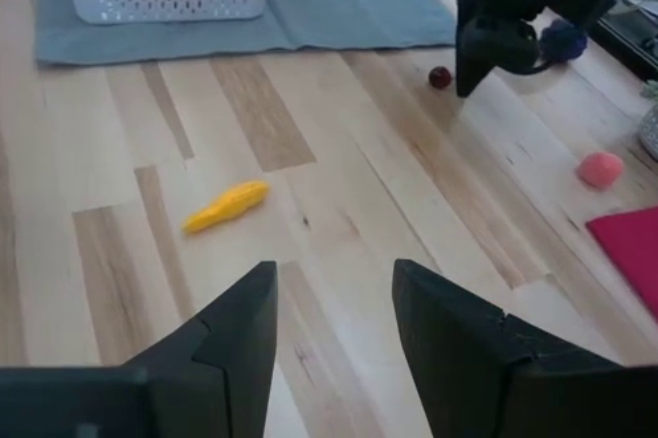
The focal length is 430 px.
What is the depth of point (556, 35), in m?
0.500
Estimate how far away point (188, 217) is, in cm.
28.0
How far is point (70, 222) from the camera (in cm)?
26.1
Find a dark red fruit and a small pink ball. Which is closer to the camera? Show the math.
Dark red fruit: pixel (440, 74), depth ≈ 43.0 cm
Small pink ball: pixel (601, 167), depth ≈ 38.2 cm
Depths: 38.2 < 43.0
Answer: small pink ball
